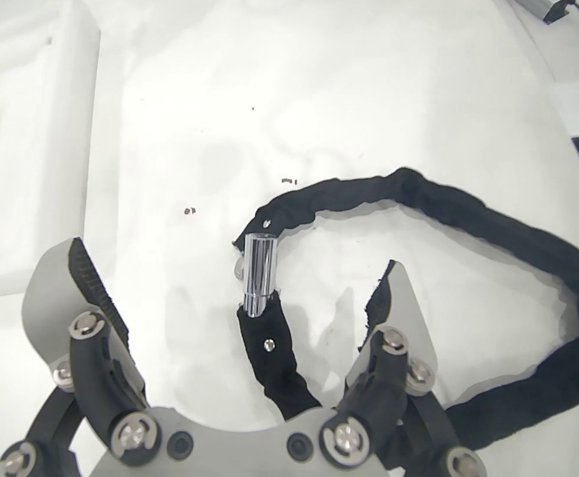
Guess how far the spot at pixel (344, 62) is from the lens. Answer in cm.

Looks like 25.3 cm.

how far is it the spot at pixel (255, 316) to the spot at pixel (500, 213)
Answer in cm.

That's roughly 16.3 cm.

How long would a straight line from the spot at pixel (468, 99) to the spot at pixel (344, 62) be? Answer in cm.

Looks like 10.3 cm.

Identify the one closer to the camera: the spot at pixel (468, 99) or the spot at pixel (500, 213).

The nearer one is the spot at pixel (500, 213).

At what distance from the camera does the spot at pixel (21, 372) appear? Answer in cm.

About 17.3 cm from the camera.

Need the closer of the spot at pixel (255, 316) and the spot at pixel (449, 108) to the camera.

The spot at pixel (255, 316), it seems.

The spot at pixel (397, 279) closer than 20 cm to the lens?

yes

